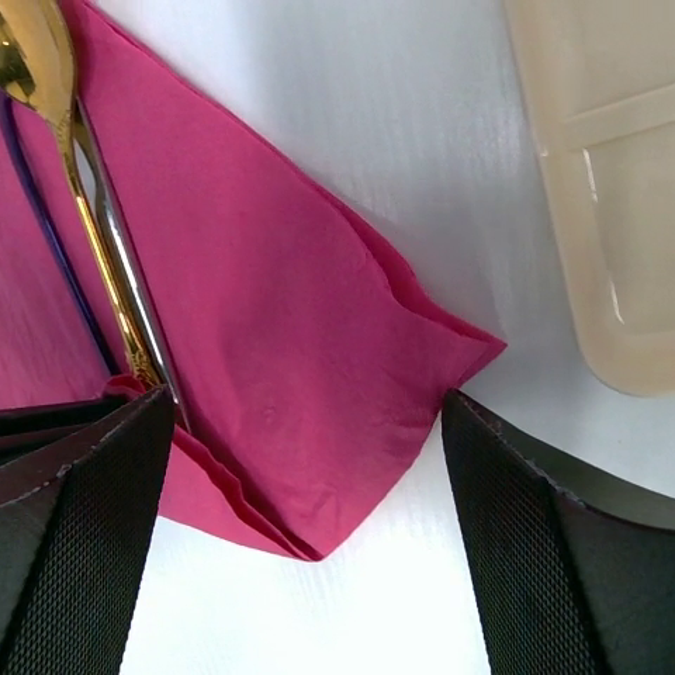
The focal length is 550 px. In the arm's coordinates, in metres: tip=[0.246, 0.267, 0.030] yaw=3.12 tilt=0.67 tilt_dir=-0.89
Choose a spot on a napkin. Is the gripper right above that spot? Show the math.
Napkin: at (317, 355)
Spot straight below the gripper: (333, 379)
Error right in the image ~ -0.005 m
Error up in the image ~ 0.007 m
Image right, in the arm's axes = (cos(yaw), sin(yaw)) = (cos(3.12), sin(3.12)) = (-1.000, 0.022)
Image up, in the arm's axes = (-sin(yaw), cos(yaw)) = (-0.022, -1.000)
Move = error right * image right + error up * image up = -0.005 * (-1.000, 0.022) + 0.007 * (-0.022, -1.000) = (0.005, -0.007) m
Goal = tip + move = (0.246, 0.267) + (0.005, -0.007) = (0.251, 0.260) m
Distance to move = sqrt(0.005**2 + (-0.007)**2) = 0.009 m
Lined up (within 0.02 m)? 0.009 < 0.02, so yes
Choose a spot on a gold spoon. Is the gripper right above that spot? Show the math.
Gold spoon: at (16, 38)
Spot straight below the gripper: (333, 379)
Error right in the image ~ -0.089 m
Error up in the image ~ 0.092 m
Image right, in the arm's axes = (cos(yaw), sin(yaw)) = (cos(3.12), sin(3.12)) = (-1.000, 0.022)
Image up, in the arm's axes = (-sin(yaw), cos(yaw)) = (-0.022, -1.000)
Move = error right * image right + error up * image up = -0.089 * (-1.000, 0.022) + 0.092 * (-0.022, -1.000) = (0.087, -0.094) m
Goal = tip + move = (0.246, 0.267) + (0.087, -0.094) = (0.333, 0.173) m
Distance to move = sqrt(0.087**2 + (-0.094)**2) = 0.128 m
Lined up (within 0.02 m)? 0.128 >= 0.02, so no
